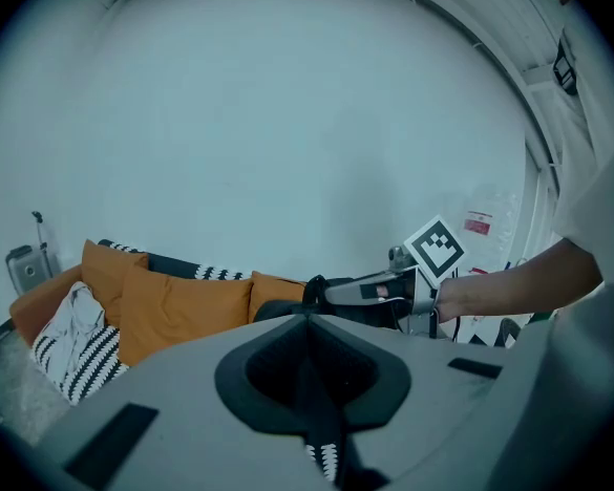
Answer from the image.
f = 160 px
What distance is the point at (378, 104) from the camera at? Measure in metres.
Approx. 0.562 m
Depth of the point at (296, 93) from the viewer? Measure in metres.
Approx. 0.528 m
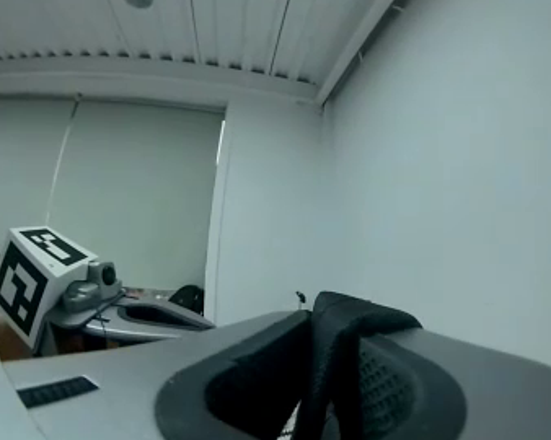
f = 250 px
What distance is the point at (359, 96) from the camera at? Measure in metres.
Approx. 1.930 m
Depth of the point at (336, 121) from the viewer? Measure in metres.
Approx. 2.435 m
